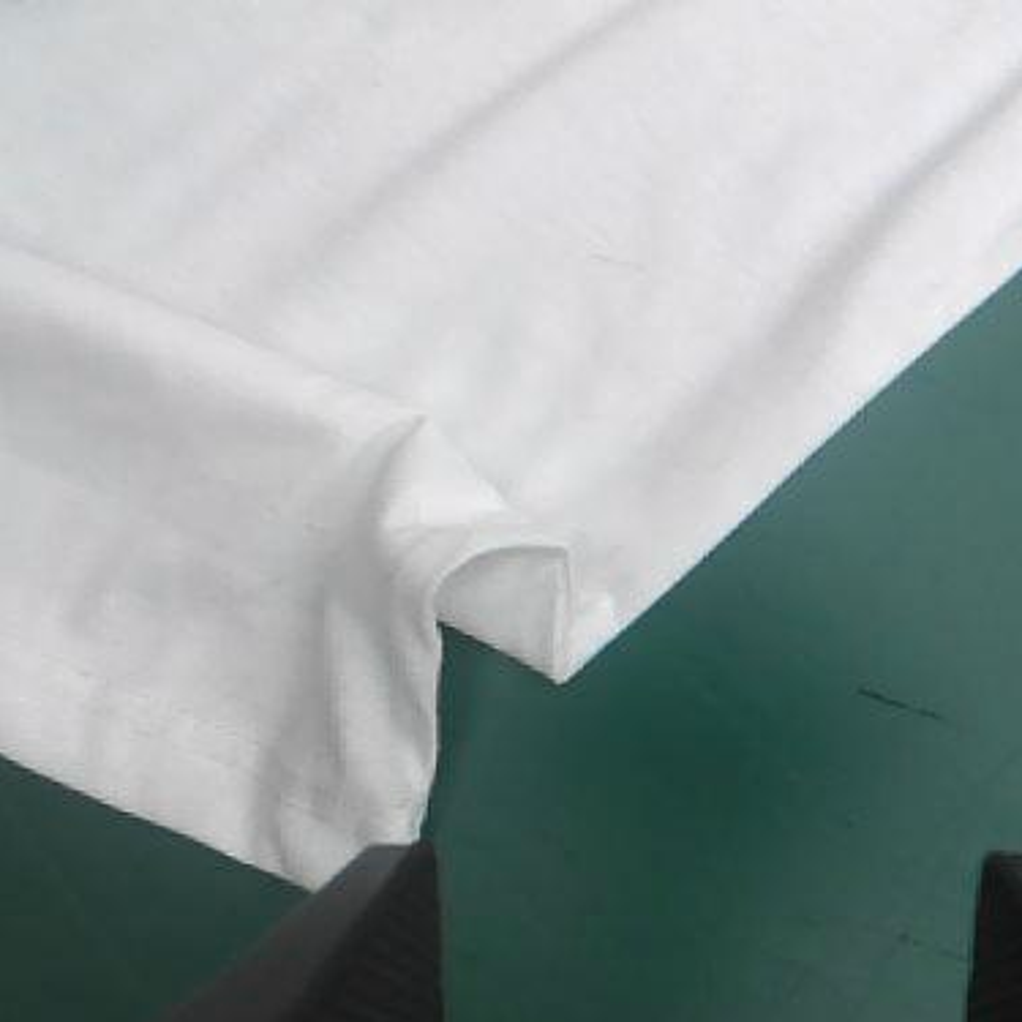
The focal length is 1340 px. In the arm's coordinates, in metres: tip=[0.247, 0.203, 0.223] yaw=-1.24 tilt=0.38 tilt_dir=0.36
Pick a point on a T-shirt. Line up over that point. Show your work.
T-shirt: pixel (273, 339)
Where the gripper would land: (702, 765)
Gap right in the image ≈ -0.084 m
Gap up in the image ≈ 0.081 m
Image right, in the arm's axes = (cos(yaw), sin(yaw)) = (cos(-1.24), sin(-1.24)) = (0.325, -0.946)
Image up, in the arm's axes = (-sin(yaw), cos(yaw)) = (0.946, 0.325)
Move = gap right * image right + gap up * image up = -0.084 * (0.325, -0.946) + 0.081 * (0.946, 0.325) = (0.049, 0.106) m
Target = tip + move = (0.247, 0.203) + (0.049, 0.106) = (0.296, 0.309) m
Length of the move = sqrt(0.049^2 + 0.106^2) = 0.117 m
Lined up before the move (within 0.02 m)? 0.117 >= 0.02, so no
